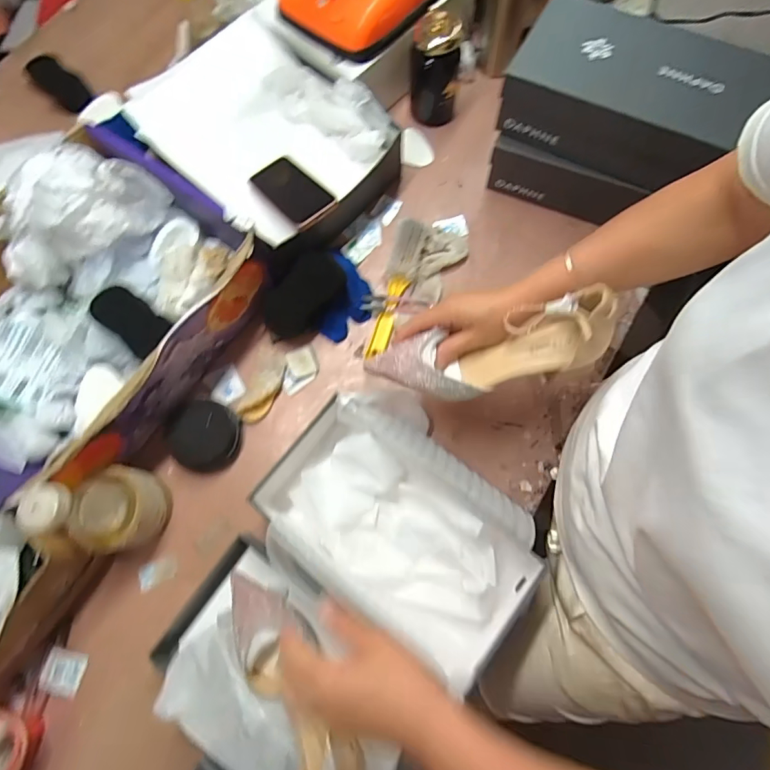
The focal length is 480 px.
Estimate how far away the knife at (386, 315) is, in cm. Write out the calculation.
Edge pixels: (401, 277), (371, 361)
Physical span across the view ≈ 12.6 cm
Span in the image = √((401 - 371)² + (361 - 277)²) = 89 px
Distance from the camera = focal length × physical span / span in the image = 480 × 12.6 / 89 = 68.0 cm
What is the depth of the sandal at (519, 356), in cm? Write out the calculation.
Edge pixels: (368, 372), (619, 307)
Physical span across the view ≈ 26.3 cm
Span in the image = √((619 - 368)² + (372 - 307)²) = 259 px
Distance from the camera = focal length × physical span / span in the image = 480 × 26.3 / 259 = 48.7 cm
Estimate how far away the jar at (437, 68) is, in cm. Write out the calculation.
Edge pixels: (441, 9), (426, 127)
Physical span across the view ≈ 18.6 cm
Span in the image = √((441 - 426)² + (127 - 9)²) = 119 px
Distance from the camera = focal length × physical span / span in the image = 480 × 18.6 / 119 = 75.0 cm
